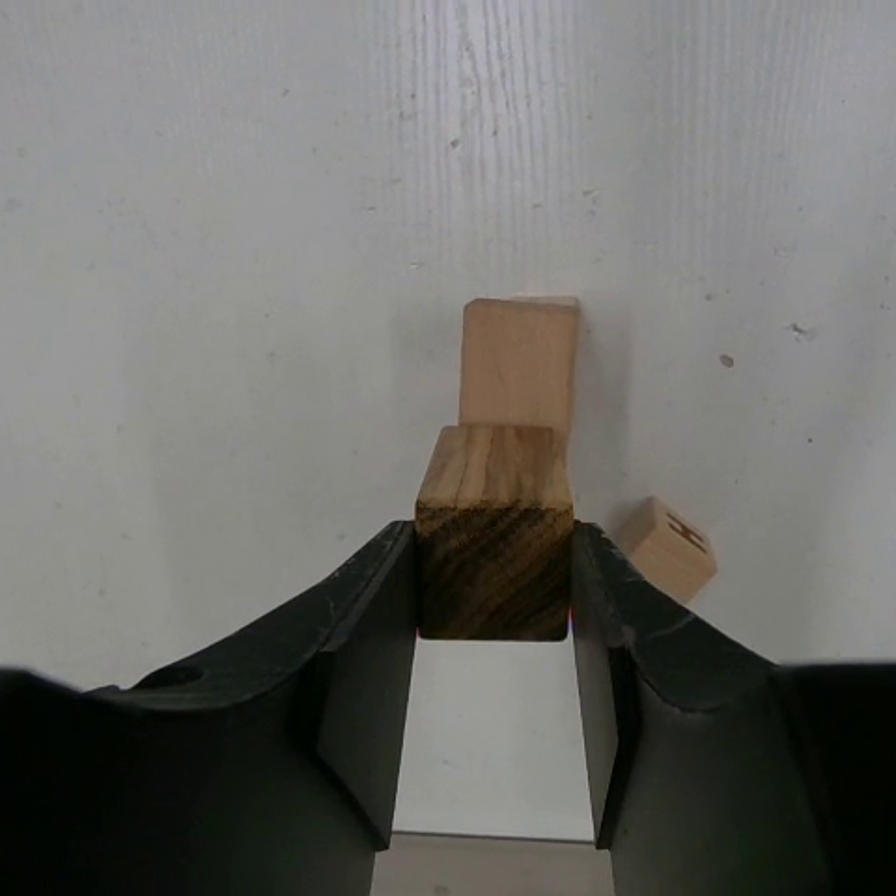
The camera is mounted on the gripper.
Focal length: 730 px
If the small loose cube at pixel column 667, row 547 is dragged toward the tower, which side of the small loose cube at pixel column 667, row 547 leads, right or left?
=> Left
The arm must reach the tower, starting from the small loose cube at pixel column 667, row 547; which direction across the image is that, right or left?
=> Left
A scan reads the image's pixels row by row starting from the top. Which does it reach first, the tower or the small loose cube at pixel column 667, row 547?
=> The tower
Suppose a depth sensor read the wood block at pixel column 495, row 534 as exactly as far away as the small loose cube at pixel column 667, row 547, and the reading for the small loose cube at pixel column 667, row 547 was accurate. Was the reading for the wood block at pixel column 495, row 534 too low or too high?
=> Too high
